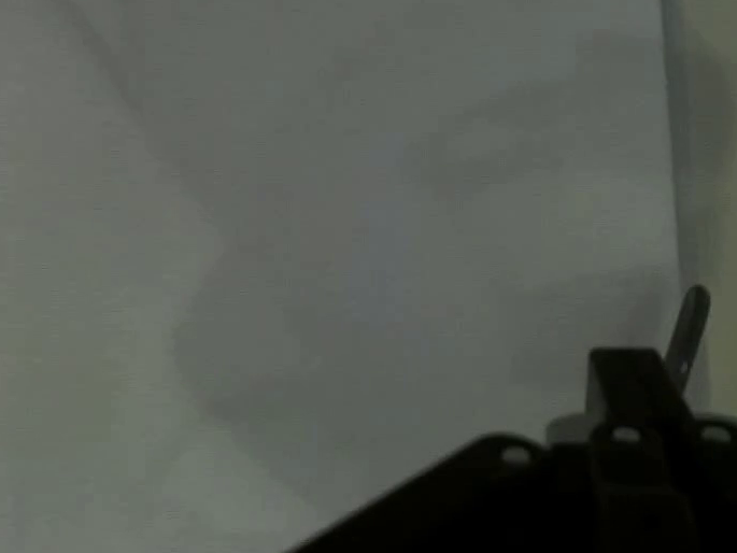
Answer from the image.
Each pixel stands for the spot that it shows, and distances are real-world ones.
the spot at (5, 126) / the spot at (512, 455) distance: 226 mm
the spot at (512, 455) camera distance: 116 mm
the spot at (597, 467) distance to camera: 113 mm
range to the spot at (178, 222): 275 mm
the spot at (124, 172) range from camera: 276 mm
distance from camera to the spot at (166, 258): 276 mm
